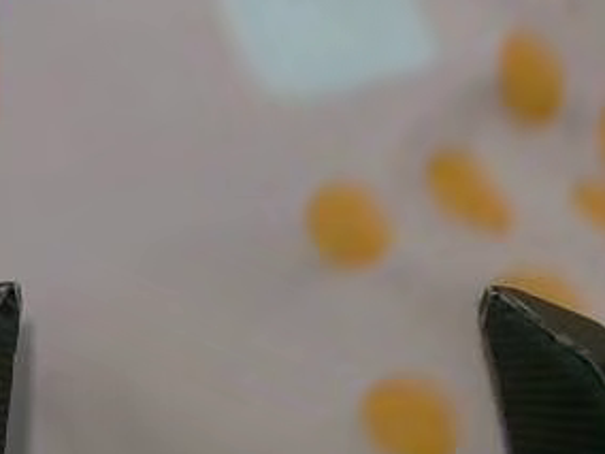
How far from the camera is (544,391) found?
0.101m

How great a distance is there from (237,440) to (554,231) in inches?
2.29

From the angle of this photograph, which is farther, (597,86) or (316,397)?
(597,86)

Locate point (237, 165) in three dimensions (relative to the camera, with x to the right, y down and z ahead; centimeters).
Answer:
(-1.0, -0.9, 13.2)

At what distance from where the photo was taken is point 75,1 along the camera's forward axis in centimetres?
15.5

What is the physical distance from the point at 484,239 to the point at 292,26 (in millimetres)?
47

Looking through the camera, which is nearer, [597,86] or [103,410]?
[103,410]

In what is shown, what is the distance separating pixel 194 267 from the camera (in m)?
0.125

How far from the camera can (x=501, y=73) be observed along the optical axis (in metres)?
0.148

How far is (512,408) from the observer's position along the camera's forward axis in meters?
0.111

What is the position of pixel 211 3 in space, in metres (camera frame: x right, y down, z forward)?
(-0.016, -0.039, 0.150)

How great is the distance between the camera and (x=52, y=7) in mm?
155

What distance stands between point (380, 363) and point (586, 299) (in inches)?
1.29

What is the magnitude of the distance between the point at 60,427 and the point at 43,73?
6.3cm

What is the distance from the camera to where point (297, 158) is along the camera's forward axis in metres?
0.132

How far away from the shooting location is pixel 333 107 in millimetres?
137

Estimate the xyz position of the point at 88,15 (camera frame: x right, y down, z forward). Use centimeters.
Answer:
(-3.9, -3.8, 15.3)

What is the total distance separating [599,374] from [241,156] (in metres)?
0.062

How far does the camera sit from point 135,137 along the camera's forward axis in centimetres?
13.8
